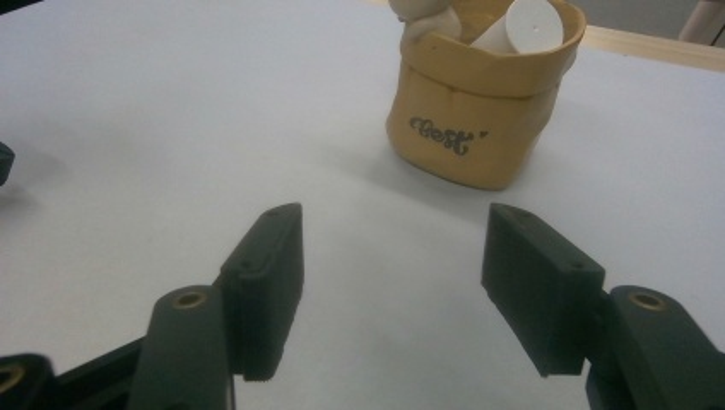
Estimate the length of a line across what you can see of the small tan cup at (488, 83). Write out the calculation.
Actual size ≈ 7.6 cm
Endpoints: (400, 47), (552, 110)
Apparent size = √((552 - 400)² + (110 - 47)²) = 165 px
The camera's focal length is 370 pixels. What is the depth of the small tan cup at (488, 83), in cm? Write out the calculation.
Distance from the camera = focal length · actual size / apparent size = 370 · 7.6 / 165 = 17.0 cm
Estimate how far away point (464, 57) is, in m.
0.151
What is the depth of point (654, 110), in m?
0.243
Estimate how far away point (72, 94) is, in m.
0.290
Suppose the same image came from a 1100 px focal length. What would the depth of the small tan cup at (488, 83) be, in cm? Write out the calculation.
Distance from the camera = focal length · actual size / apparent size = 1100 · 7.6 / 165 = 50.7 cm
